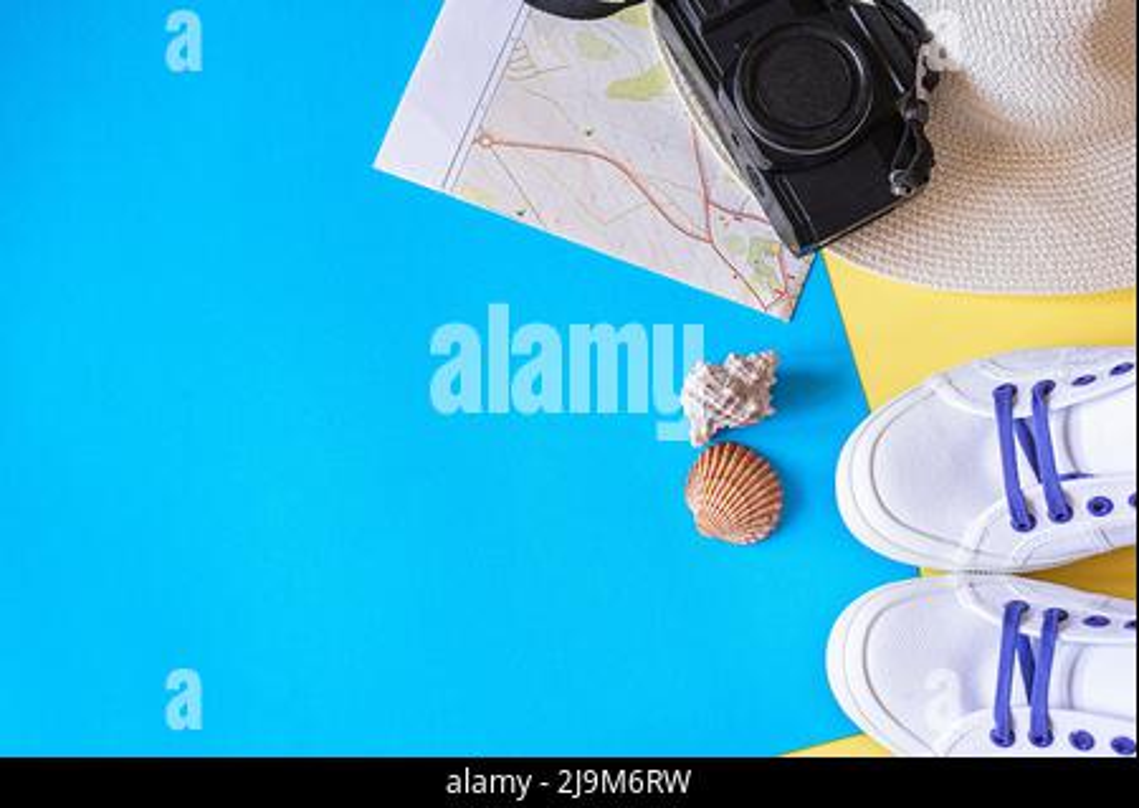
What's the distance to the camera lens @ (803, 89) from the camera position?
84.4 centimetres, roughly.

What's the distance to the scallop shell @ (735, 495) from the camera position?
89.4 centimetres, roughly.

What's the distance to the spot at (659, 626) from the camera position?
92.0 centimetres, roughly.

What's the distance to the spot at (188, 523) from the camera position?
92.6 centimetres, roughly.

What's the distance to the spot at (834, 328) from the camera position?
91.9 centimetres, roughly.

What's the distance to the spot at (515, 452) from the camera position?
92.2 centimetres, roughly.

